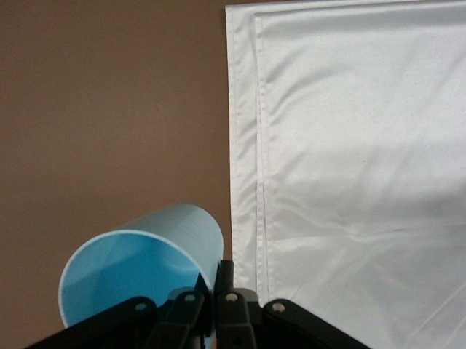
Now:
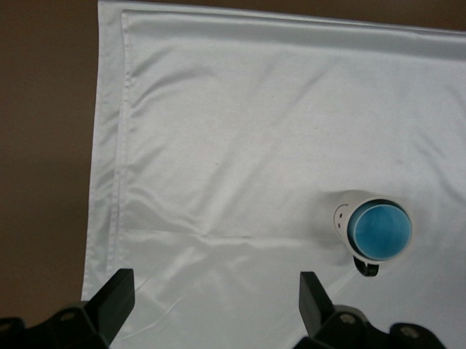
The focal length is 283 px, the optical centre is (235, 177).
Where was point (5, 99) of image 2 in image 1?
[131, 125]
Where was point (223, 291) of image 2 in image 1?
[378, 287]
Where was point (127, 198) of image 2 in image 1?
[273, 209]
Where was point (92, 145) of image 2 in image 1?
[229, 159]
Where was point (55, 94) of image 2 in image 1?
[184, 112]
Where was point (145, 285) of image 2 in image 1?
[299, 293]
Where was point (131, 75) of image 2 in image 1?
[265, 81]
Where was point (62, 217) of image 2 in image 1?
hidden
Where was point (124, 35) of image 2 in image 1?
[257, 40]
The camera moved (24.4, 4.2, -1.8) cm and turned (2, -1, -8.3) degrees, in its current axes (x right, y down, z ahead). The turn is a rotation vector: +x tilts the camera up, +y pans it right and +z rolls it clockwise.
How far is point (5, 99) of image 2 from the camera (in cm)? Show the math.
Match in image 1: (131, 125)
Lens distortion: small
With the camera's turn undone = (131, 125) rotated by (-2, 1, 8.3) degrees = (145, 122)
Shift in x = 145 - 5 = 140 px
Pixels from centre = 145 - 235 = -90 px
Depth = (focal length · move right - pixels from centre · move ahead) / shift = (283 · 24.4 - (-90) · (-1.8)) / 140 = (6905.2 - 162) / 140 = 6743.2 / 140 = 48.2 cm
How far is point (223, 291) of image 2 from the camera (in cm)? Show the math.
Match in image 1: (378, 287)
Lens distortion: small
With the camera's turn undone = (378, 287) rotated by (-2, 1, 8.3) degrees = (368, 320)
Shift in x = 368 - 223 = 145 px
Pixels from centre = 368 - 235 = 133 px
Depth = (focal length · move right - pixels from centre · move ahead) / shift = (283 · 24.4 - 133 · (-1.8)) / 145 = (6905.2 - (-239.4)) / 145 = 7144.6 / 145 = 49.3 cm
